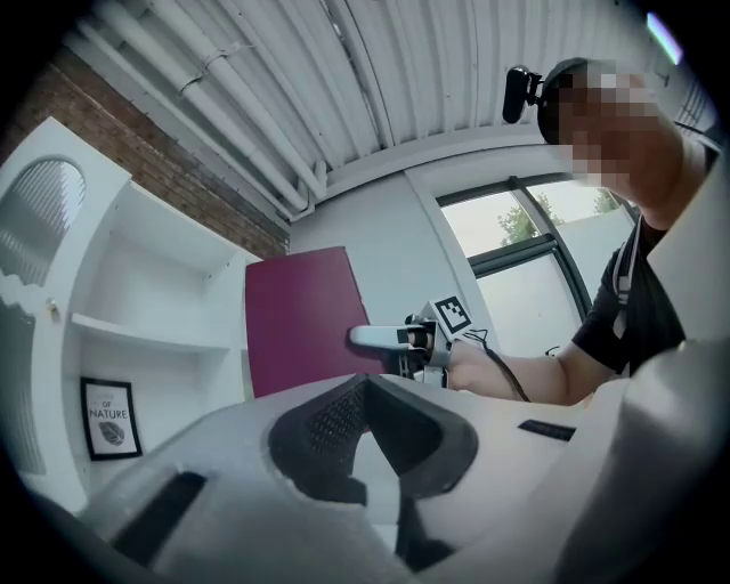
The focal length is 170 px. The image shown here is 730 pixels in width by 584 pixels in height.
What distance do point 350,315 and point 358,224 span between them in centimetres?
106.6

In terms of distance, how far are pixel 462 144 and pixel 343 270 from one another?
1.498m

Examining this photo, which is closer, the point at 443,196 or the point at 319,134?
the point at 319,134

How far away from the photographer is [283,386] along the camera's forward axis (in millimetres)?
185

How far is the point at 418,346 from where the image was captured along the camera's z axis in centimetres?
21.7

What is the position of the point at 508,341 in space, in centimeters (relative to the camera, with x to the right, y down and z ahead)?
(93.6, 35.1, 91.7)

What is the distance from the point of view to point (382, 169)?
3.750 ft

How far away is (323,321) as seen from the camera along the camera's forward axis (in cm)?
22.7

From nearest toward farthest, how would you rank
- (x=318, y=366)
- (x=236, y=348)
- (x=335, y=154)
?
(x=318, y=366)
(x=236, y=348)
(x=335, y=154)

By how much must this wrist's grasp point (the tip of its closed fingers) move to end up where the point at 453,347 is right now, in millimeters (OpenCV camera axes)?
(110, 26, 100)

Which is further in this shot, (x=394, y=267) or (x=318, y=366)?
(x=394, y=267)

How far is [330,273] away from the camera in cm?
26.5

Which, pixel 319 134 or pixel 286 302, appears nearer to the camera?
pixel 286 302

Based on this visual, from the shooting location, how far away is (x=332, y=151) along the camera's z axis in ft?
3.705

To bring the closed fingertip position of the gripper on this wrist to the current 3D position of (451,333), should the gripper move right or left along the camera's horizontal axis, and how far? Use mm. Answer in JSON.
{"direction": "right", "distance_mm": 107}

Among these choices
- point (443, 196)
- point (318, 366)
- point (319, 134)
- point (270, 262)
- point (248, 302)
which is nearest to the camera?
point (318, 366)

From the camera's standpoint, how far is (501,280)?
1.046 m

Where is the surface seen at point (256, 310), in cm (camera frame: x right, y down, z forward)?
(-15.8, 3.3, 22.5)

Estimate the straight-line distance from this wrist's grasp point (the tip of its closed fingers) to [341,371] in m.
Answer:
0.112

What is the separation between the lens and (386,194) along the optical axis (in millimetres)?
1193

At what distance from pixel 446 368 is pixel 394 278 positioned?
781 millimetres

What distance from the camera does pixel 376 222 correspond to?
1135mm

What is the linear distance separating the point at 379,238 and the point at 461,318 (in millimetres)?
932

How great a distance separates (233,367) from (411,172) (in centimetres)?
154.1

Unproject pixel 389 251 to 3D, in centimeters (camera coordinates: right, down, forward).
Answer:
(14.9, -22.6, 103.9)

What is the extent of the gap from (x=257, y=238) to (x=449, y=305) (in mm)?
1161

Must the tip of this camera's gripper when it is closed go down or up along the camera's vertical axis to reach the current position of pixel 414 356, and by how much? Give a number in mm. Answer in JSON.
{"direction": "down", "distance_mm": 41}
